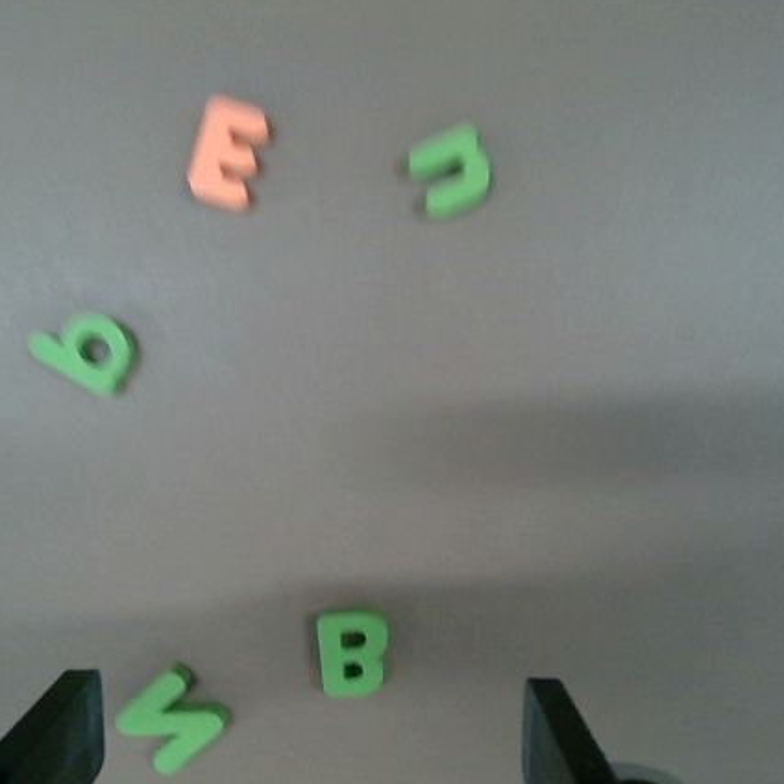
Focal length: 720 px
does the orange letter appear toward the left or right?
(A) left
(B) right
A
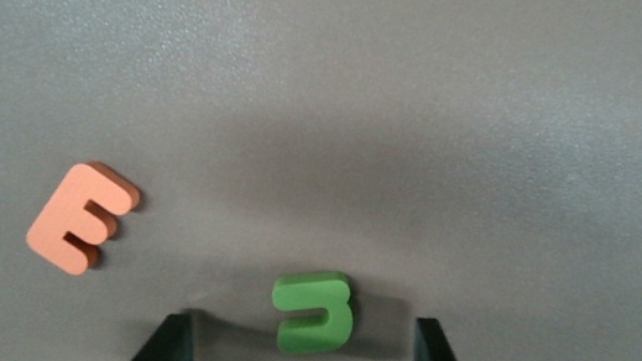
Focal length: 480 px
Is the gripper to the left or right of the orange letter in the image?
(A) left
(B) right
B
